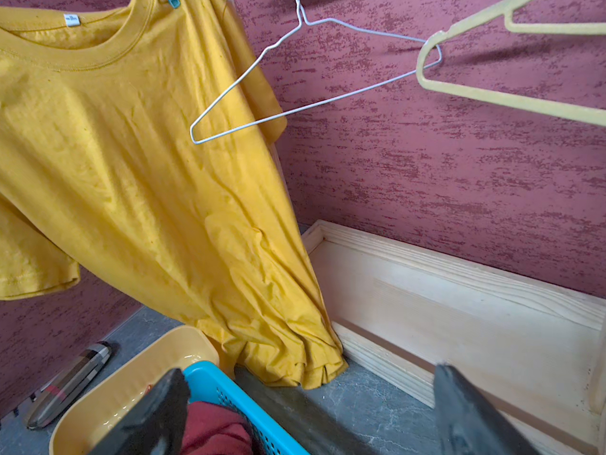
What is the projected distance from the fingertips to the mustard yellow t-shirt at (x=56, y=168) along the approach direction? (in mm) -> About 300 millimeters.
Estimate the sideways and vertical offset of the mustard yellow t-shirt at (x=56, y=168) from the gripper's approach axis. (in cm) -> 30.6 centimeters left, then 4.8 centimeters down.
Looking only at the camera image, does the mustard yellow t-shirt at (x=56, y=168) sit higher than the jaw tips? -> Yes.
